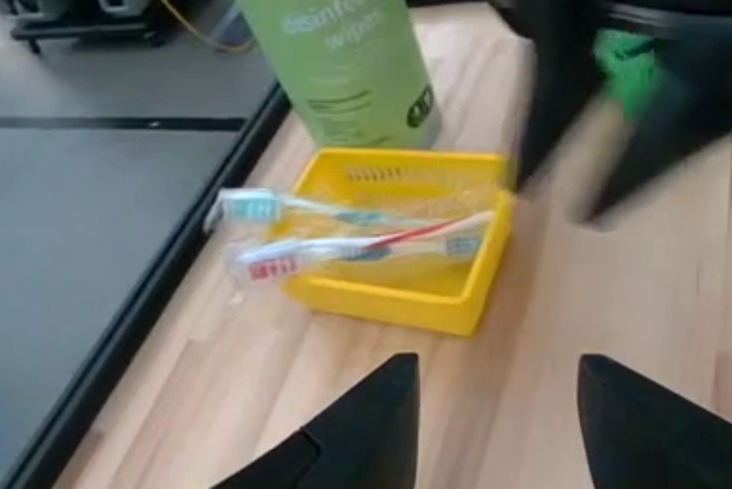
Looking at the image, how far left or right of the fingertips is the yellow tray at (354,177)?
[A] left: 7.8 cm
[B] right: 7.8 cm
A
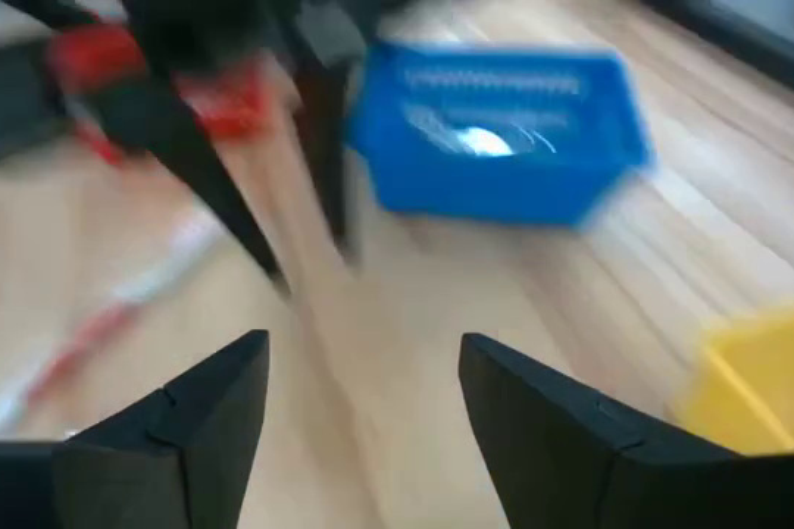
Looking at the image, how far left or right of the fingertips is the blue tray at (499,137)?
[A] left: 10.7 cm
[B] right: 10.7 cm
B
